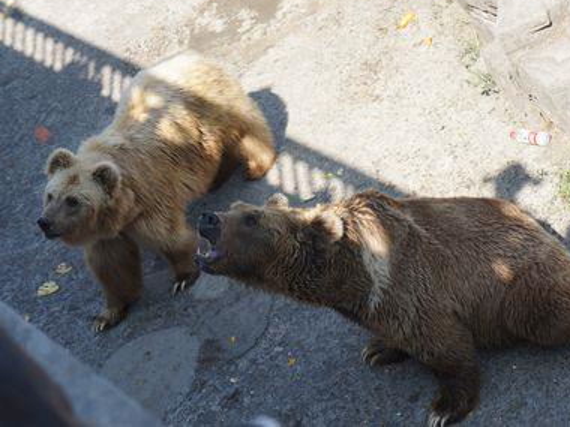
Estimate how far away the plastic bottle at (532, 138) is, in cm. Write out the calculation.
Edge pixels: (508, 135), (550, 139)
True size ≈ 31.2 cm
Size in pixels = √((550 - 508)² + (139 - 135)²) = 42 px
Focal length ≈ 760 px
Distance = focal length · true size / size in pixels = 760 · 31.2 / 42 = 564.6 cm
